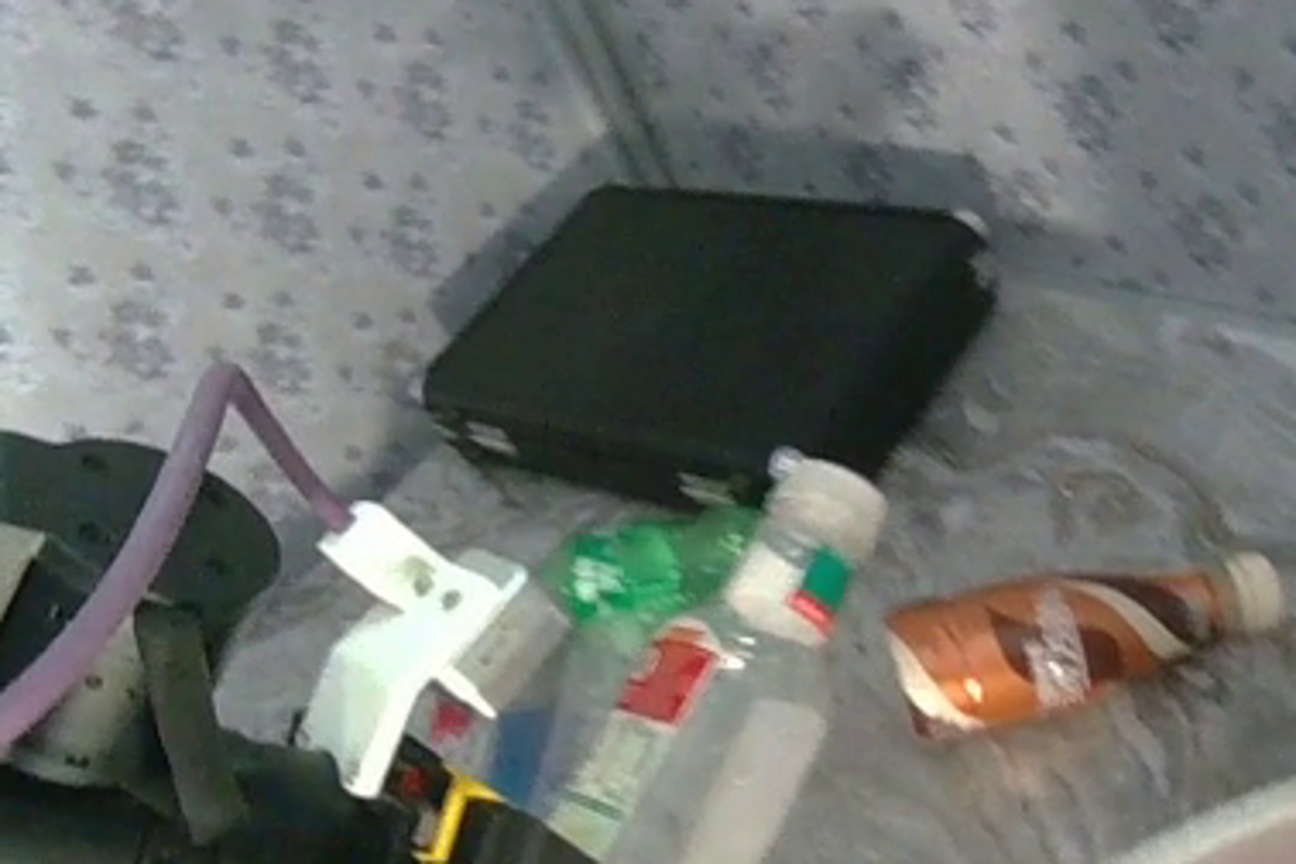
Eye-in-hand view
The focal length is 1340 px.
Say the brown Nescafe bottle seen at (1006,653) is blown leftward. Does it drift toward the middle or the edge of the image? The middle.
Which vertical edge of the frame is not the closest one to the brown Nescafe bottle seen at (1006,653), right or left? Left.
